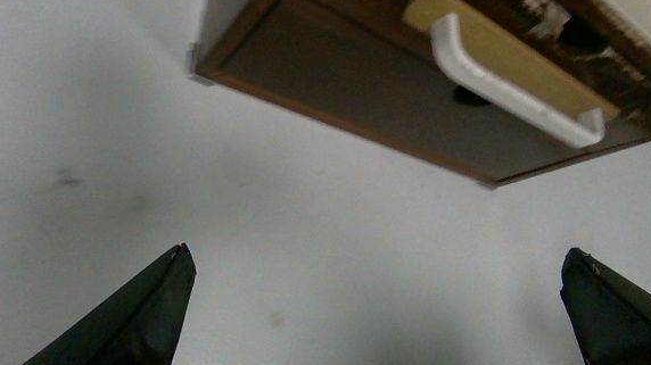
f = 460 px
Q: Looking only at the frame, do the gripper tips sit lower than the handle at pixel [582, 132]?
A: Yes
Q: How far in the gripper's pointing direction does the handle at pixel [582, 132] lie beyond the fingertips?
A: 19.9 centimetres
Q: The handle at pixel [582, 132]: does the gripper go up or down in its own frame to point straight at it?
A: Down
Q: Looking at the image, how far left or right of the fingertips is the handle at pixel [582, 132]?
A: Right by 16.7 centimetres
